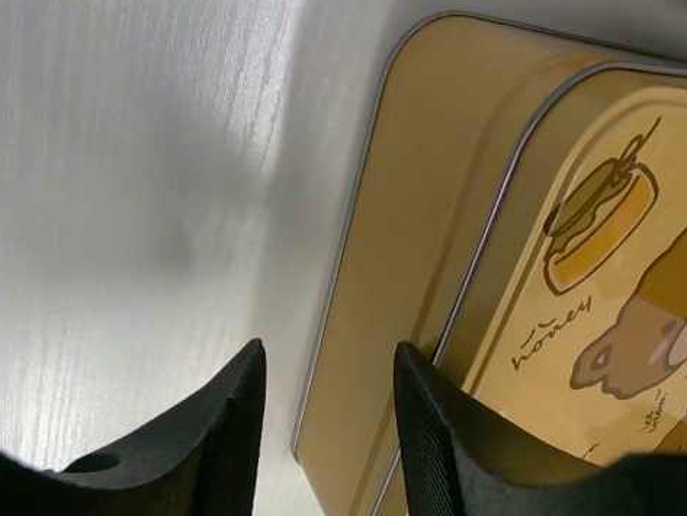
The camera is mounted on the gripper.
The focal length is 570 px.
### In this image, is the tin at 631,226 over 5.4 cm away from the camera?
Yes

### In this image, is pixel 462,15 over 9.2 cm away from the camera?
Yes

### In this image, is pixel 427,374 over 24 cm away from the camera?
No

### In this image, is pixel 28,231 over 7 cm away from the camera?
Yes

### In this image, is pixel 660,183 over 8 cm away from the camera?
Yes

### In this image, is pixel 221,244 over 8 cm away from the camera?
Yes

### depth from camera for pixel 414,175
In cm, please. Reply in plain English.
14.5 cm, roughly.

